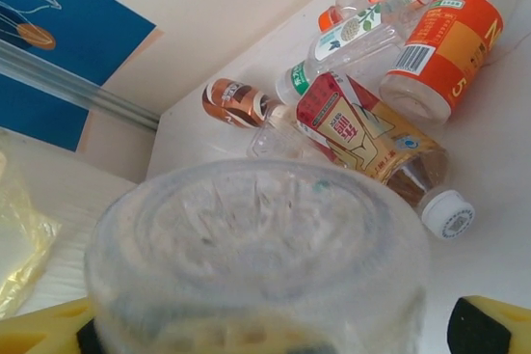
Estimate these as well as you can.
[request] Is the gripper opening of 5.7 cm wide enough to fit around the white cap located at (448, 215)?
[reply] yes
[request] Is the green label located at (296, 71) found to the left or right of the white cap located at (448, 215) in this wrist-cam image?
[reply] left
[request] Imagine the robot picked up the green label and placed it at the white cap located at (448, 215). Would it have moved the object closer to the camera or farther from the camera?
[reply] closer
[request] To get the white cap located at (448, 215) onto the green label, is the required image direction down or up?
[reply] up
